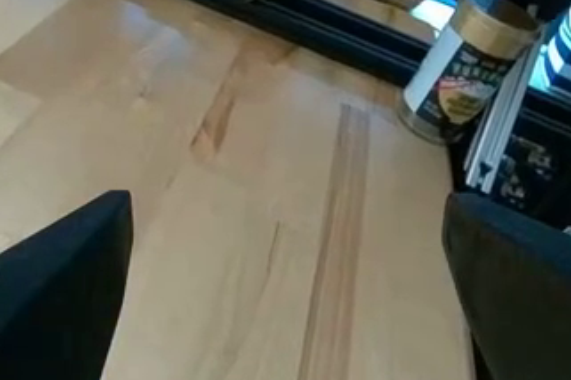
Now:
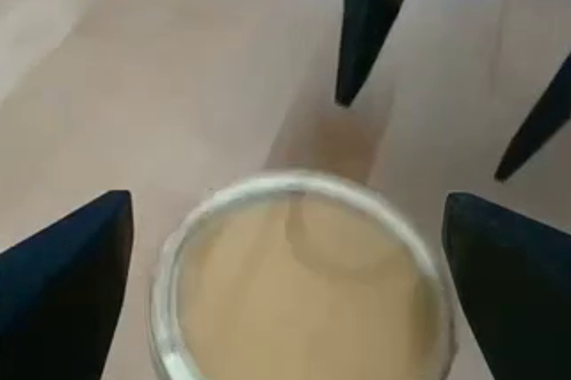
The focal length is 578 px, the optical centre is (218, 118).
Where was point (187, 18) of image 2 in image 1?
out of view
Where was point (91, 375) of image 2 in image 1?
on the gripper
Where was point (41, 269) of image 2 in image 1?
on the gripper
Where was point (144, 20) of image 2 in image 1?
out of view
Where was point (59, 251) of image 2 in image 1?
on the gripper
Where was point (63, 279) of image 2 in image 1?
on the gripper
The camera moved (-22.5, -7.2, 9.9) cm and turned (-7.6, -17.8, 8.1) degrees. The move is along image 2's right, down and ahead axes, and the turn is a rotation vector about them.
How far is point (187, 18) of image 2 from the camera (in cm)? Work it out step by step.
Match in image 1: out of view, so can't triangulate
Depth by eye ≈ 35.3 cm
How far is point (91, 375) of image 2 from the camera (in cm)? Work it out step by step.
Match in image 1: it moves with the camera, so can't triangulate
Depth by eye ≈ 8.7 cm
